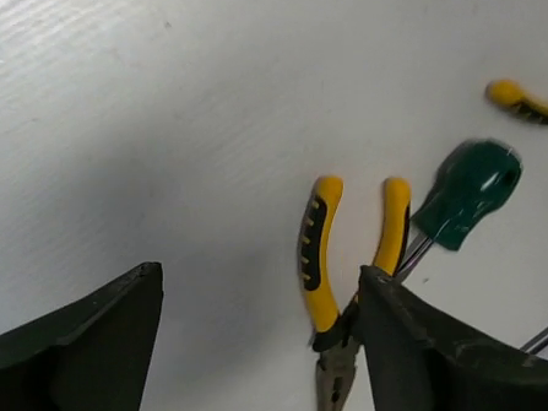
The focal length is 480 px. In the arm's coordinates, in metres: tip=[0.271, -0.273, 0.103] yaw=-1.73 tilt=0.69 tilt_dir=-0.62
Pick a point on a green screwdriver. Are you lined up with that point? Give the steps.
Green screwdriver: at (478, 177)
Spot straight below the gripper: (201, 210)
Error right in the image ≈ 0.134 m
Error up in the image ≈ 0.013 m
Image right, in the arm's axes = (cos(yaw), sin(yaw)) = (cos(-1.73), sin(-1.73)) = (-0.159, -0.987)
Image up, in the arm's axes = (-sin(yaw), cos(yaw)) = (0.987, -0.159)
Move = error right × image right + error up × image up = 0.134 × (-0.159, -0.987) + 0.013 × (0.987, -0.159) = (-0.008, -0.134) m
New position = tip + move = (0.271, -0.273) + (-0.008, -0.134) = (0.263, -0.407) m
Length of the move = √((-0.008)² + (-0.134)²) = 0.134 m
Lined up (within 0.02 m)? 0.134 ≥ 0.02, so no
